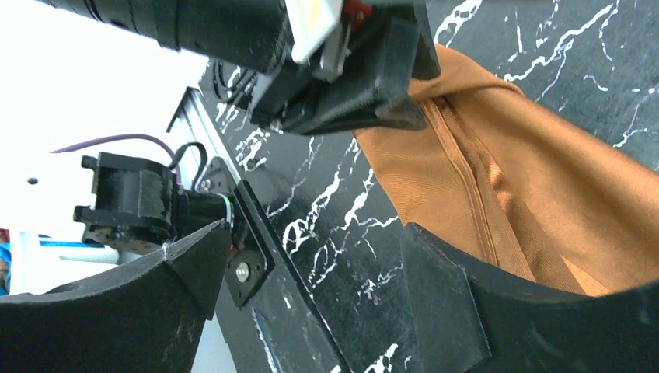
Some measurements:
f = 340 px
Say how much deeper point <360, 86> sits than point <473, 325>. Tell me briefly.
1 in farther.

